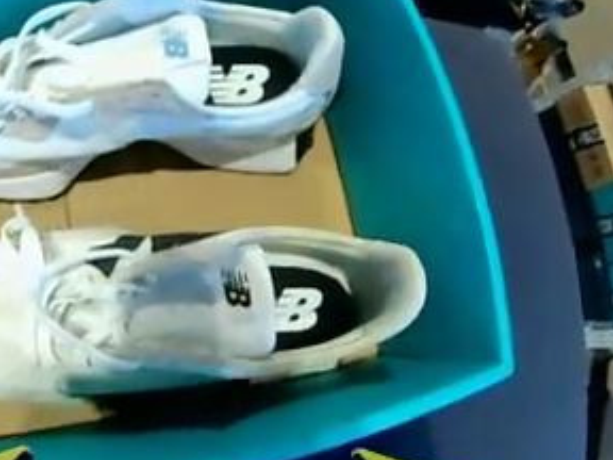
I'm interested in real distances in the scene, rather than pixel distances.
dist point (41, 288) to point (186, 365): 7.7 cm
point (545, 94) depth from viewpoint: 130.2 cm
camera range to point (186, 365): 18.8 cm
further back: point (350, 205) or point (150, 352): Point (350, 205)
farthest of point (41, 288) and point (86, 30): Point (86, 30)
